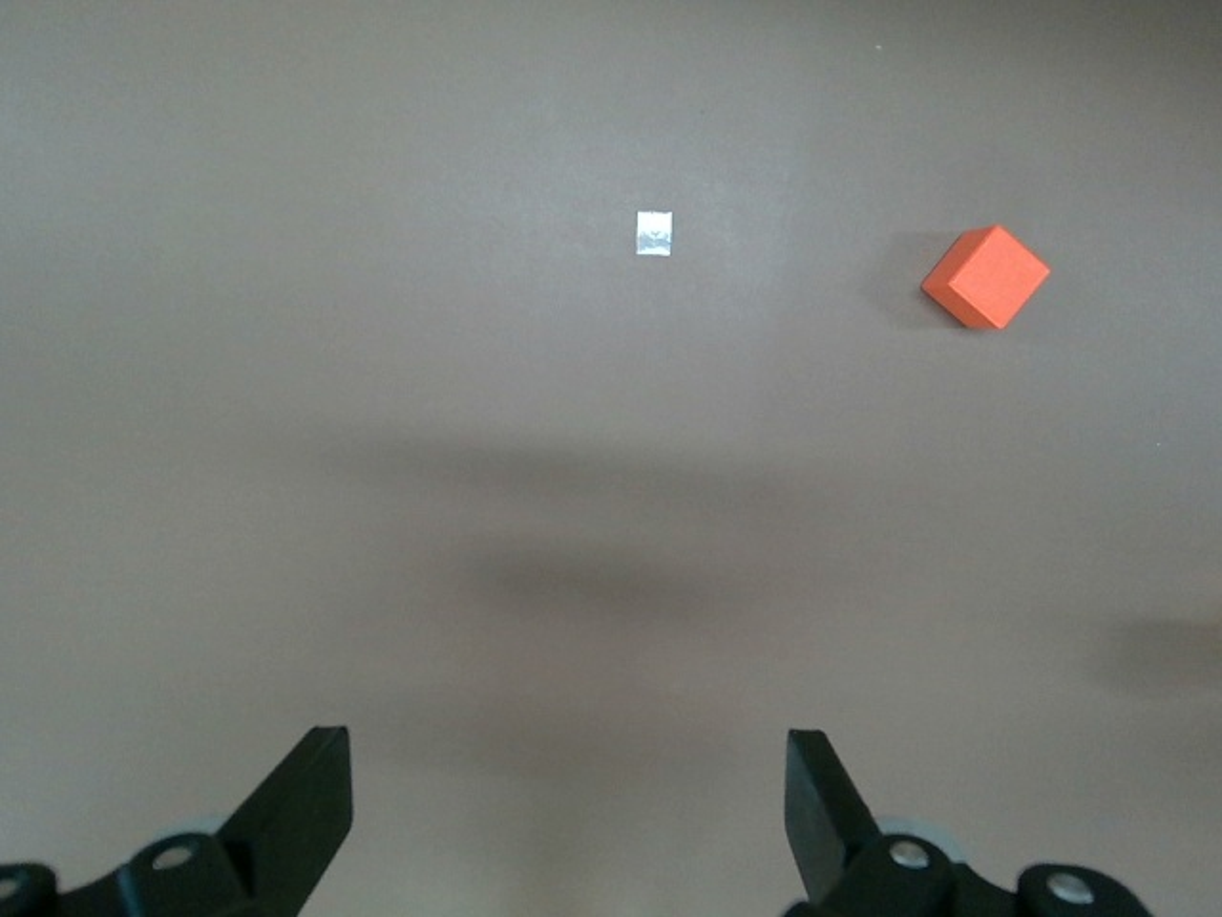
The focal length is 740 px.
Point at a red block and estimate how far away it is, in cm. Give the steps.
Pixel: (986, 277)
Opposite edges: (952, 249), (1020, 307)
Size in the image = √((1020 − 952)² + (307 − 249)²) = 89 px
True size ≈ 6.0 cm
Distance = focal length × true size / size in the image = 740 × 6.0 / 89 = 49.9 cm
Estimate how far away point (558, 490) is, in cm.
56.3
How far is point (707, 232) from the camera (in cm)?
52.3
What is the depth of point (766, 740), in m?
0.607
